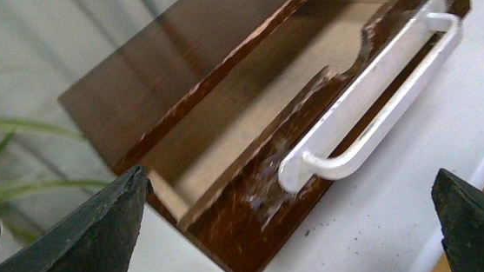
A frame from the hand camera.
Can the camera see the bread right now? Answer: no
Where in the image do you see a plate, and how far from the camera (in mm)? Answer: This photo doesn't show any plate.
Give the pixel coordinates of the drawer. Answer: (236, 224)
